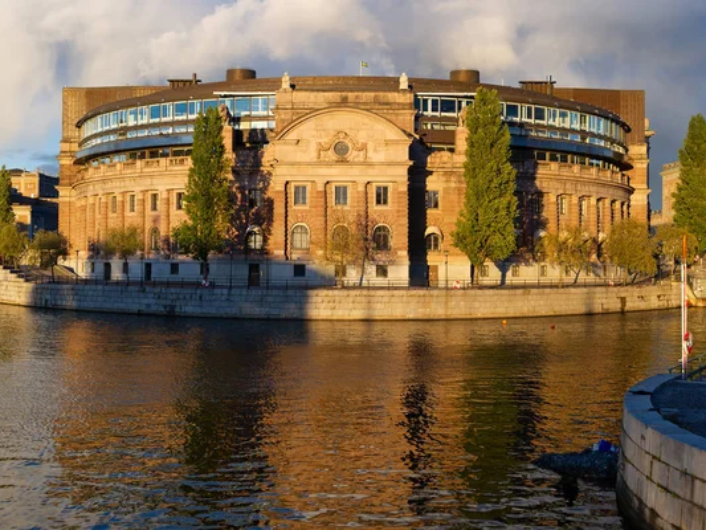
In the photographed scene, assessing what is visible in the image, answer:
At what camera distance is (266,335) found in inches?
2560

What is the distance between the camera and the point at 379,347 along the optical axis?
57996 mm

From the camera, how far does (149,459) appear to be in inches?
1144

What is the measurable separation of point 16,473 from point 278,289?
50.4m

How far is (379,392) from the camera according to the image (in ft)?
136

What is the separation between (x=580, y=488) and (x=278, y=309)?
5219cm

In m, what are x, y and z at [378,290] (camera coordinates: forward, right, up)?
(76.62, 2.20, -2.26)

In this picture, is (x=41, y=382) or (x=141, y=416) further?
(x=41, y=382)

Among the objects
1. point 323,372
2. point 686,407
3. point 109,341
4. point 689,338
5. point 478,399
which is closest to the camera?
point 686,407

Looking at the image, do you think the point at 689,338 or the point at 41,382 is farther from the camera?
the point at 41,382

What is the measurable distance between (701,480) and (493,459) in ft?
39.4

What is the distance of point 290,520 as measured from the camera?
23.4 metres

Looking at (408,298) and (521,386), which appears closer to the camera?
(521,386)

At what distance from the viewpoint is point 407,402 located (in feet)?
129

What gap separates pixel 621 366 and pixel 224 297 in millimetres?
39051

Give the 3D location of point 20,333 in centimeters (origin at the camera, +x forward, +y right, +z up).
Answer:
(6750, -2552, -524)

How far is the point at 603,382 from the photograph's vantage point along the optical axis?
43846mm

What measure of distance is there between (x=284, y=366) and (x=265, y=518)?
87.3 feet

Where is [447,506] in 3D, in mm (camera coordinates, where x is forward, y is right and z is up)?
(24353, 2607, -6703)

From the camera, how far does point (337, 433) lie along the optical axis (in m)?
32.8

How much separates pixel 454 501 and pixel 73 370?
99.1ft

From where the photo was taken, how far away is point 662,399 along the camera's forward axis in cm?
2560

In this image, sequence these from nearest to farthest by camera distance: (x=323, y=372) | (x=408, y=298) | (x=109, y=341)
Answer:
1. (x=323, y=372)
2. (x=109, y=341)
3. (x=408, y=298)
